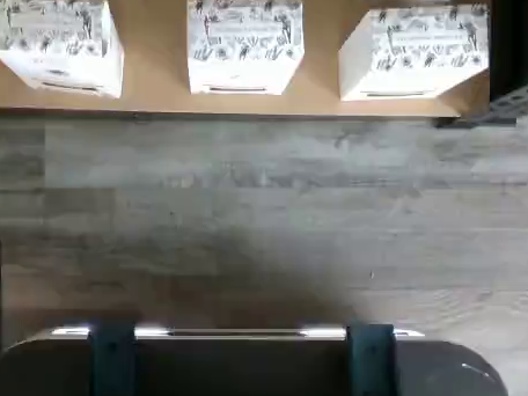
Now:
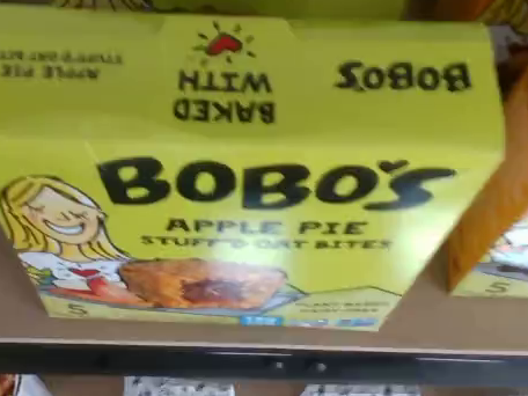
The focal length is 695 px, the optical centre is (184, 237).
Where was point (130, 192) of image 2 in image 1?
out of view
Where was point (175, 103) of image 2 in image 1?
out of view
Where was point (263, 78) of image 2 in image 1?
out of view
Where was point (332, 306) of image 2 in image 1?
out of view
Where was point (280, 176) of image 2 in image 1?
out of view
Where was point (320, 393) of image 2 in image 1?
[197, 7]
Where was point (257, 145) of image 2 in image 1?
out of view
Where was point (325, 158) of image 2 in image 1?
out of view
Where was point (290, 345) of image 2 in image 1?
out of view
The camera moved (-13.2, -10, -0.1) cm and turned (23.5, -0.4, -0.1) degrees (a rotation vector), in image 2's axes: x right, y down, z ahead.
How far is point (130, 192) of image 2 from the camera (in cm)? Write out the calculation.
Match in image 1: out of view, so can't triangulate
Estimated depth ≈ 21.5 cm
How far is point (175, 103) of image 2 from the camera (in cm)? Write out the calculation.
Match in image 1: out of view, so can't triangulate
Estimated depth ≈ 19.8 cm
